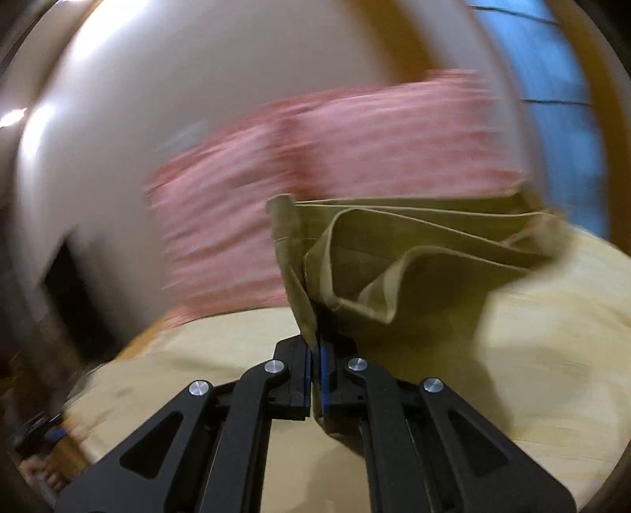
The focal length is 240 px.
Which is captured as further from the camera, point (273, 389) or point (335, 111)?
point (335, 111)

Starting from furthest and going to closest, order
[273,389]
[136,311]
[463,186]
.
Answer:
[136,311], [463,186], [273,389]

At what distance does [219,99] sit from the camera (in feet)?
1.75

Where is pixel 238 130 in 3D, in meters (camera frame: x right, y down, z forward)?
(-0.182, -0.304, 0.501)

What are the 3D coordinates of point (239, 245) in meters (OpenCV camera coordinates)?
(-0.153, -0.027, 0.478)

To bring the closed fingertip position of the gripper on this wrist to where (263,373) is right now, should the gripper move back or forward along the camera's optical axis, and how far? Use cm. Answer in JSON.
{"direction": "back", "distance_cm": 5.5}

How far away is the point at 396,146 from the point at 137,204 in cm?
83.2

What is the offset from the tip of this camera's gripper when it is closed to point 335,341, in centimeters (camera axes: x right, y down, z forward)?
(0.8, -0.3, -3.3)

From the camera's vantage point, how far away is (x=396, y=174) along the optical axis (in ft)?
1.11

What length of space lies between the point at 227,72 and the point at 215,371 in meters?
0.72

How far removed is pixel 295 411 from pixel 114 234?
1.07 metres

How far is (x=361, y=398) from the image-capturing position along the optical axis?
6.8 cm

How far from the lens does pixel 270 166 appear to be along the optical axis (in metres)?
0.47

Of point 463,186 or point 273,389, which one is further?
point 463,186

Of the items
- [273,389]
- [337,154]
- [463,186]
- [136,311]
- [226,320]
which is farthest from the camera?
[136,311]

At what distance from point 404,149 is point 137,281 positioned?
0.99m

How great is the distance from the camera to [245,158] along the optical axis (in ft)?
1.54

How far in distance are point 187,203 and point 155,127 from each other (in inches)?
15.21

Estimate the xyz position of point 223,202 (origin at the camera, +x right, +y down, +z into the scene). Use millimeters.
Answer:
(-197, -120, 487)

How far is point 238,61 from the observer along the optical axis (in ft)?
1.61

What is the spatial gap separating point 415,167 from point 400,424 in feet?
1.17

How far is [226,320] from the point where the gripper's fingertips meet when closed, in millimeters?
414

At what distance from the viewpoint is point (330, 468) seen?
5.34 inches

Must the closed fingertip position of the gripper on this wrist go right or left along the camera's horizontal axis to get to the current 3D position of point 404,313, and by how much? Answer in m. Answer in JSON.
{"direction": "right", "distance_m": 0.047}

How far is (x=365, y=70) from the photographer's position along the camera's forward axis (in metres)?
0.45

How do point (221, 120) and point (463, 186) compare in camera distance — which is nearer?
point (463, 186)

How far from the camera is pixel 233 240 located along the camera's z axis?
0.48 meters
